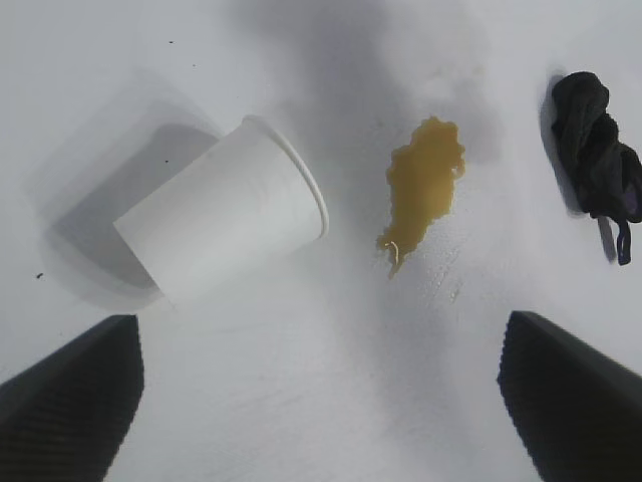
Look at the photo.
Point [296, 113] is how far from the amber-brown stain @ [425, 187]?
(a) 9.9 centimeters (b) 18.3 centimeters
a
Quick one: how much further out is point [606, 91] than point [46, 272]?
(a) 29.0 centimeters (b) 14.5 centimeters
b
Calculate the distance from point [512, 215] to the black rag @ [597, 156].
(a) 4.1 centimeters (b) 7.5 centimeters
b
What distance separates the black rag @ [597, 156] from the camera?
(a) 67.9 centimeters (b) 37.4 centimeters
b
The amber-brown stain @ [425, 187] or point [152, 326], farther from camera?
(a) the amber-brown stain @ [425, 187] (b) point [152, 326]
a
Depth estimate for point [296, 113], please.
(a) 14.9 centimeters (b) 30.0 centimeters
b
